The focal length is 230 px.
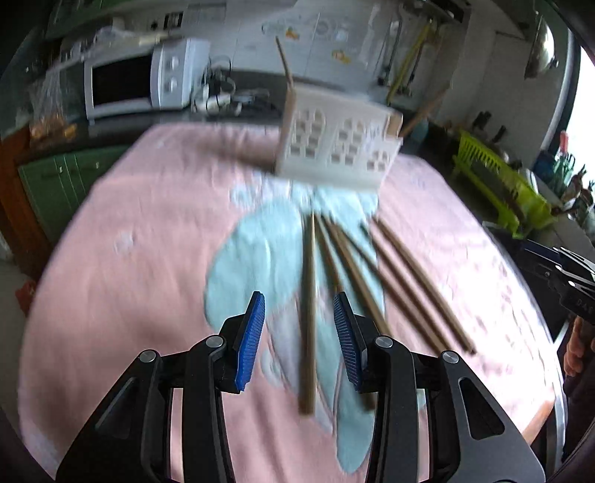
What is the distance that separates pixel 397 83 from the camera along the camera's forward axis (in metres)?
0.882

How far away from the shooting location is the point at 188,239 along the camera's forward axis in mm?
228

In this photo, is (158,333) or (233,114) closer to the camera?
(158,333)

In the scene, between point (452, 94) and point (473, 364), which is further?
point (452, 94)

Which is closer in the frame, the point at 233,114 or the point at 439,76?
the point at 233,114

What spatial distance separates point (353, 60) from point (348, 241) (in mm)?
1016

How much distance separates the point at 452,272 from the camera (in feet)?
0.935

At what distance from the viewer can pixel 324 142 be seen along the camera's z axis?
0.309 m

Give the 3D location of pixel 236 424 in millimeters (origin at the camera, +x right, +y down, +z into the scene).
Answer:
(-46, 132, 120)

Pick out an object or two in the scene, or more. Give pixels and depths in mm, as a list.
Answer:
- white slotted utensil holder (334, 149): 317 mm

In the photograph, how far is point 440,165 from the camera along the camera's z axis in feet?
2.559

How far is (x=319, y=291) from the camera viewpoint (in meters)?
0.223

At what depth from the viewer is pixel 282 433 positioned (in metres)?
0.123

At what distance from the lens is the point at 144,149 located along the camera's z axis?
0.344 metres

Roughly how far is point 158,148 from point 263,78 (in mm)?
730

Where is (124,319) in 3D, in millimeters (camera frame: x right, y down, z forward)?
(-153, 70, 148)

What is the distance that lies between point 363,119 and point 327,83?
0.835 meters

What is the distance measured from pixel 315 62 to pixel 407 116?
1.886 feet
